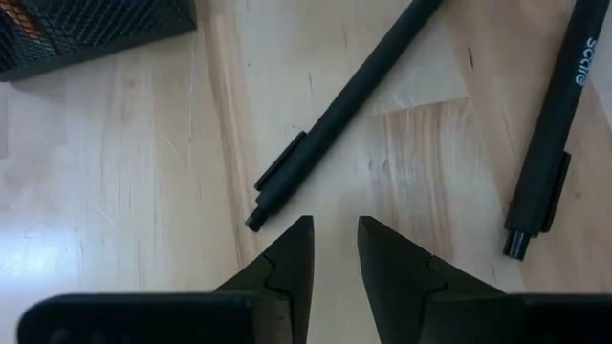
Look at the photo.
The camera sees point (65,63) at a depth of 15 cm.
The camera sees the plain black pen at pixel (340,109) at a depth of 12 cm.
Along the camera's viewing axis, point (551,260) is 11 cm out.
Point (44,216) sits 14 cm from the camera.
Taking depth into account, point (65,63) and point (371,180) are 15 cm apart.
The estimated depth of point (405,161) from the camera is 12 cm.
From the viewpoint of this photo, point (474,55) is 12 cm away.
Looking through the camera, point (371,180) is about 12 cm away.
